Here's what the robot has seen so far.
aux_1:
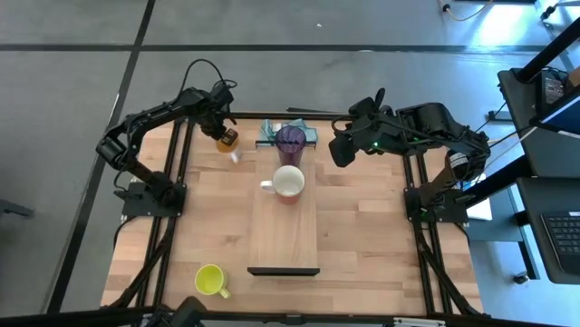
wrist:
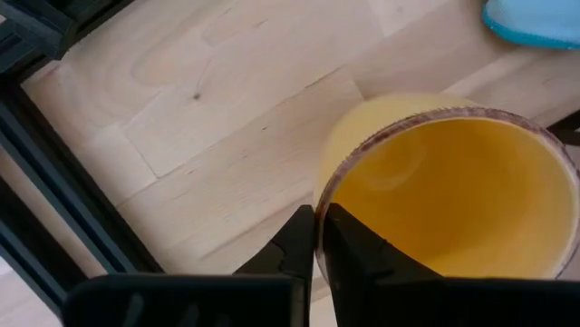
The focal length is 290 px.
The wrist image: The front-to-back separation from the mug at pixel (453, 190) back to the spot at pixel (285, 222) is 5.8 cm.
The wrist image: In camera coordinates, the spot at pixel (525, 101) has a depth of 17.8 cm.
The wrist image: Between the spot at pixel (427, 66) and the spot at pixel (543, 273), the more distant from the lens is the spot at pixel (427, 66).
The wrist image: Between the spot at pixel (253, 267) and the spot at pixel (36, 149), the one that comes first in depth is the spot at pixel (253, 267).
